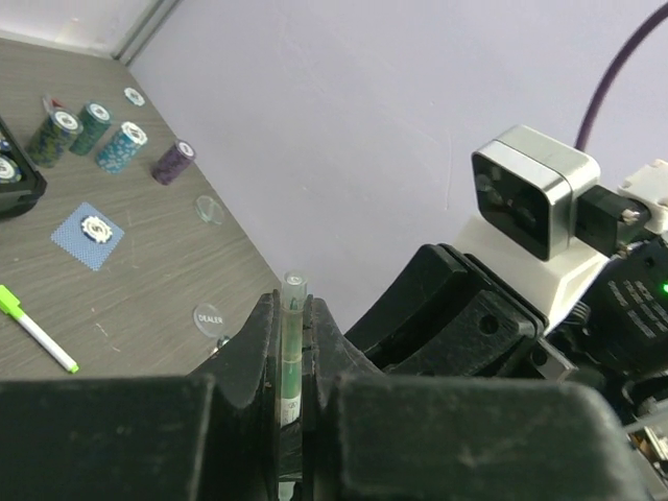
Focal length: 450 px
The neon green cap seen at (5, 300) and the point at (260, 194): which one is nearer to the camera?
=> the neon green cap seen at (5, 300)
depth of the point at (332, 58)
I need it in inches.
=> 29.3 in
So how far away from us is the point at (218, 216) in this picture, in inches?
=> 30.6 in
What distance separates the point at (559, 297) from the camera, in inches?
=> 7.3 in
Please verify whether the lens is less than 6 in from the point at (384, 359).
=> no
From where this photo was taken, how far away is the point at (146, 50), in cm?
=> 83.2 cm
